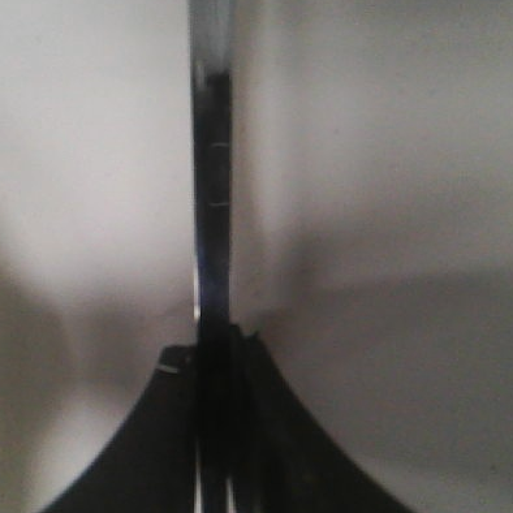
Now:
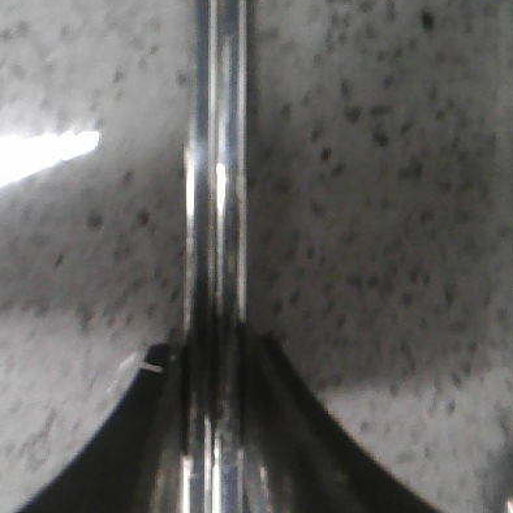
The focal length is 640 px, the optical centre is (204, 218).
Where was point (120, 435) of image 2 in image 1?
on the gripper
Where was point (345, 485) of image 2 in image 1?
on the gripper
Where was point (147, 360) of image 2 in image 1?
on the gripper
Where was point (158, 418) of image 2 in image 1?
on the gripper
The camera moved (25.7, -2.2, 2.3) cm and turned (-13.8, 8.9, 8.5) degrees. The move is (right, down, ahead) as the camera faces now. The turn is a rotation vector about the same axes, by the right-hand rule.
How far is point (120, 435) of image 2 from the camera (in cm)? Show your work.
Match in image 1: it moves with the camera, so can't triangulate
Depth ≈ 8.3 cm
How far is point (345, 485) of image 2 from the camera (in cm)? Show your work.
Match in image 1: it moves with the camera, so can't triangulate
Depth ≈ 7.1 cm
